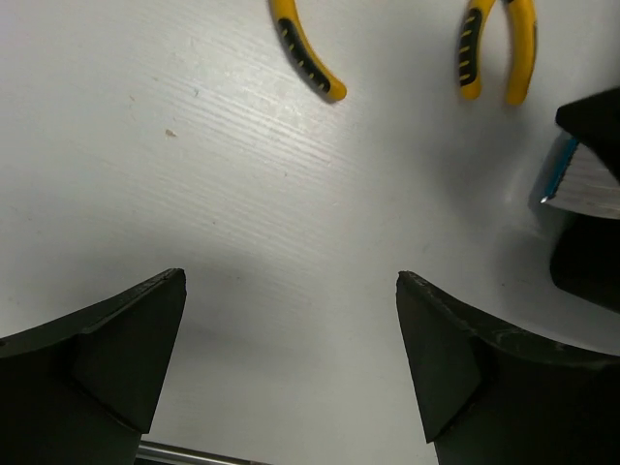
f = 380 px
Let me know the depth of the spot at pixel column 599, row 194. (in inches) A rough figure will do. Estimated at 10 in.
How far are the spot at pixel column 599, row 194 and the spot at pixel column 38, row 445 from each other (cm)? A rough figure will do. That's roughly 33 cm.
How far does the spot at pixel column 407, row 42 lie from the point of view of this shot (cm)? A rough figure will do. 26 cm, roughly.
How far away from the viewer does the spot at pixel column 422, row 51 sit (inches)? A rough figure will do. Approximately 10 in.
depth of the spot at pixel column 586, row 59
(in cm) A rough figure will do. Roughly 29 cm from the viewpoint.
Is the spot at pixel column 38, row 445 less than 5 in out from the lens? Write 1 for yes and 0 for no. 1
